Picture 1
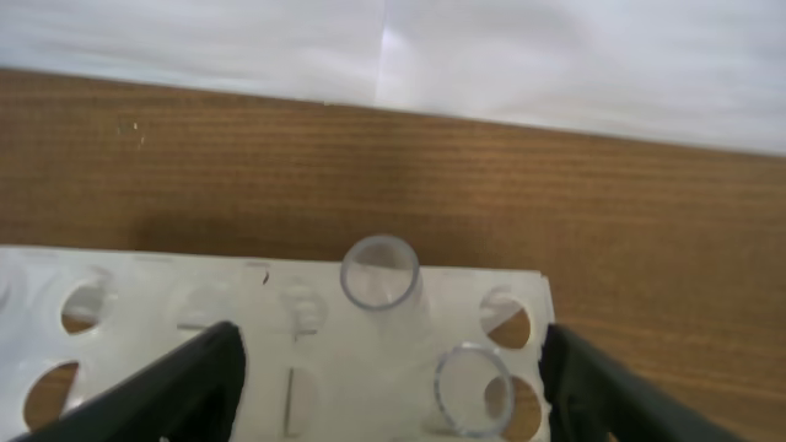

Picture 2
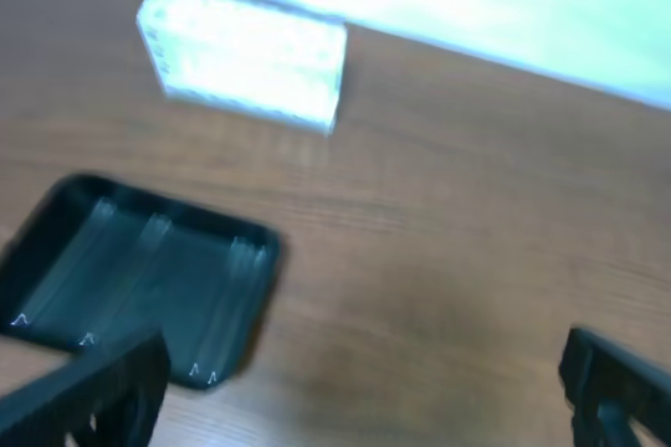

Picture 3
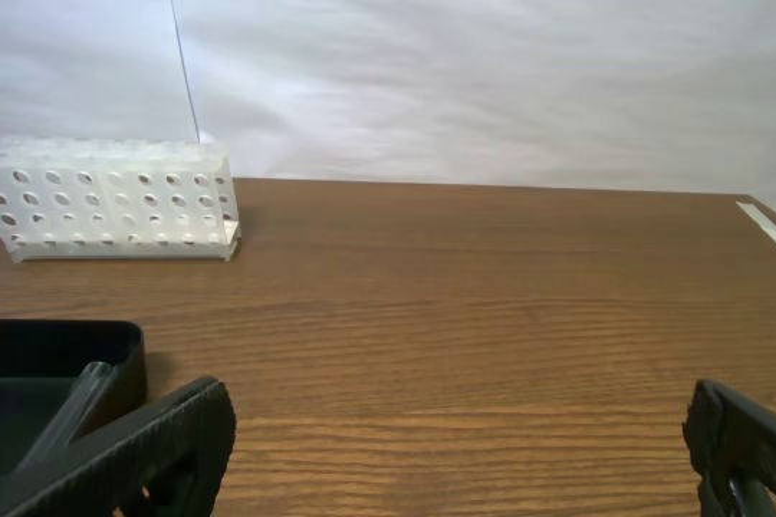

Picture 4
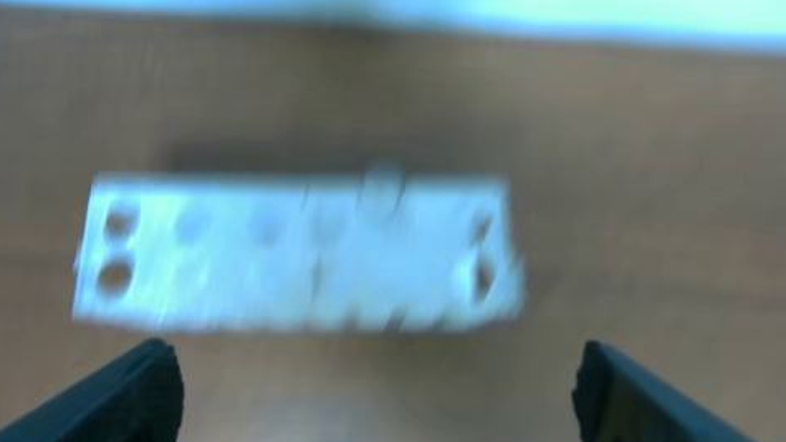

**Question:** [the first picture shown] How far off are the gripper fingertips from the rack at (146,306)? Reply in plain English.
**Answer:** Looks like 0.073 m.

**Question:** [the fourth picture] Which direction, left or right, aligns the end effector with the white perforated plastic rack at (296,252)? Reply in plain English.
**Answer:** Left, that's it.

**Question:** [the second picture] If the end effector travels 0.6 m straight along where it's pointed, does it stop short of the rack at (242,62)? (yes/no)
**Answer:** No.

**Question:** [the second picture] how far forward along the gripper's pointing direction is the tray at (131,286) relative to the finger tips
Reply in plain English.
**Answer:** It's 0.191 m.

